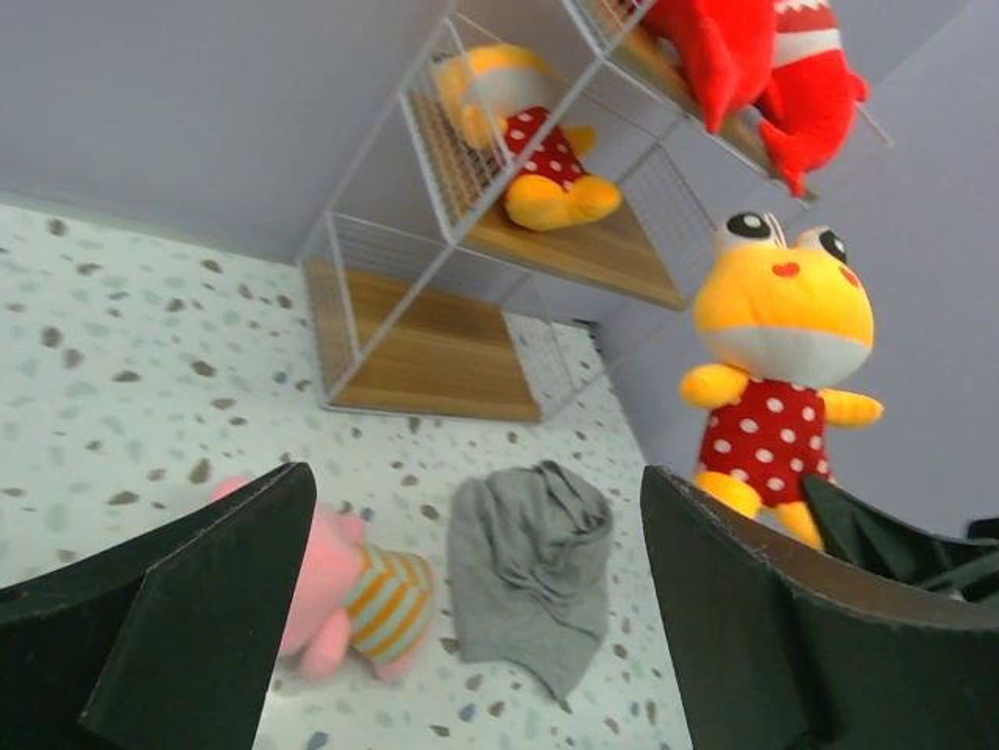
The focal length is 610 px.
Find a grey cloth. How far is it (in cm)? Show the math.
Pixel: (528, 535)
Edge pixels: (524, 666), (532, 468)
Apparent span = sqrt((532 - 524)^2 + (666 - 468)^2) = 198 px
Real span ≈ 19.7 cm
Depth = focal length * real span / apparent span = 610 * 19.7 / 198 = 60.7 cm
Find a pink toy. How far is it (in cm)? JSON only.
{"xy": [362, 597], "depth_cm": 44.4}
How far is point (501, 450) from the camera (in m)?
0.727
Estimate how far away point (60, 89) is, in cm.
47.2
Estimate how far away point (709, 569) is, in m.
0.100
